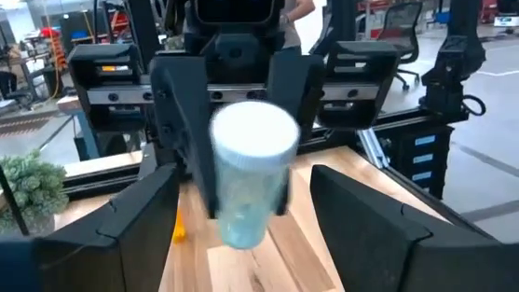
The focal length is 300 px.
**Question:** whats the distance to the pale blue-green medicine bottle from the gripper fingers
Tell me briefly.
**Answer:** 0.017 m in a straight line.

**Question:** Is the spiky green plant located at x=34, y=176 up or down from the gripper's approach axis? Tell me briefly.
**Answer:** The gripper should go down.

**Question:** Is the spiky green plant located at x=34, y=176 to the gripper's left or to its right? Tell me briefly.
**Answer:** The spiky green plant located at x=34, y=176? left.

